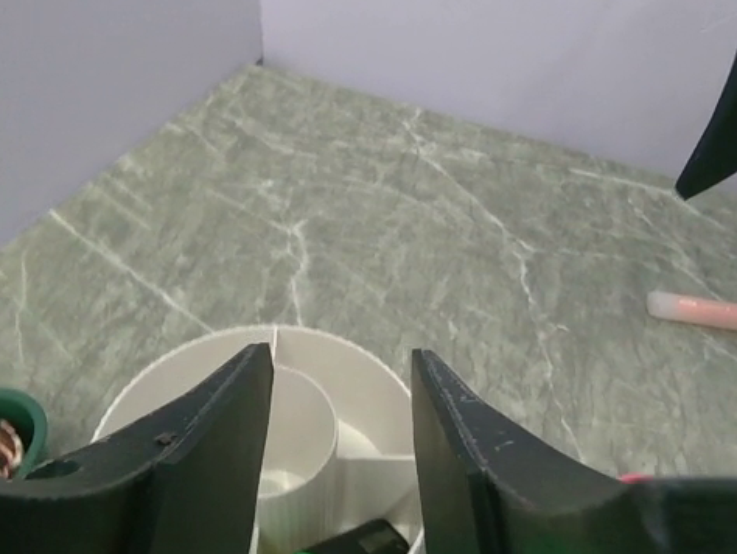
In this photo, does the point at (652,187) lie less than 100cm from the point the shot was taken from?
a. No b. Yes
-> b. Yes
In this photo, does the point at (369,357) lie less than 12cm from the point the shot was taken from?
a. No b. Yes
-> a. No
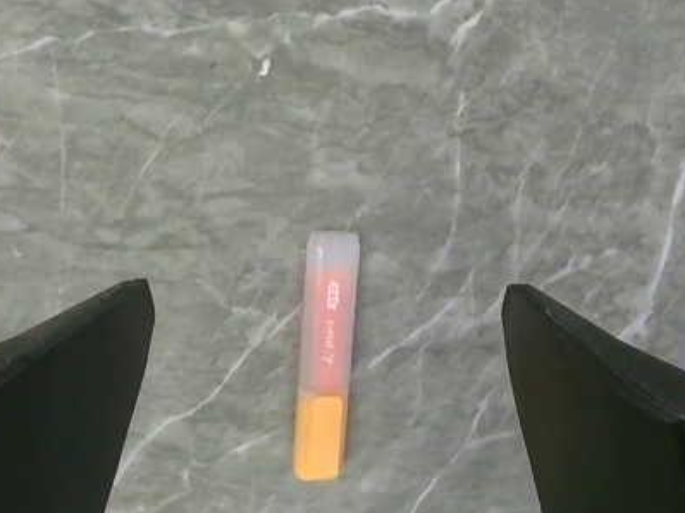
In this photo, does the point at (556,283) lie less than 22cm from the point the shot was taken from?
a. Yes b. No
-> b. No
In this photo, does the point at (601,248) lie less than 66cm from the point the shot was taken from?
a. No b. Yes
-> b. Yes
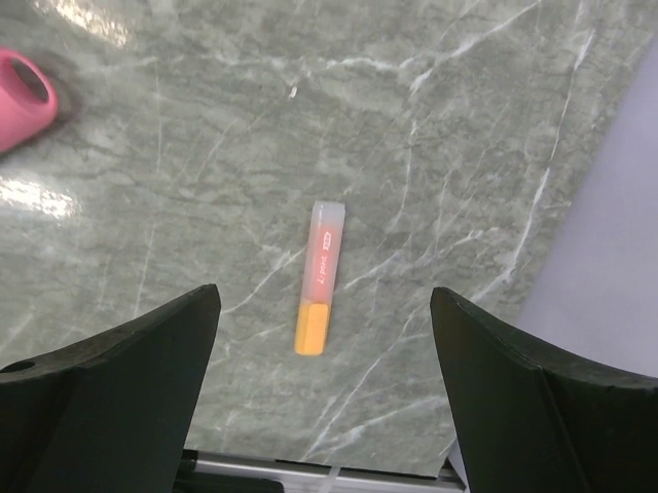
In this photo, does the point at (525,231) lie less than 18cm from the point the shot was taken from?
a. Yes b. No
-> b. No
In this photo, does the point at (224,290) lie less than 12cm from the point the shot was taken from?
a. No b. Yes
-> a. No
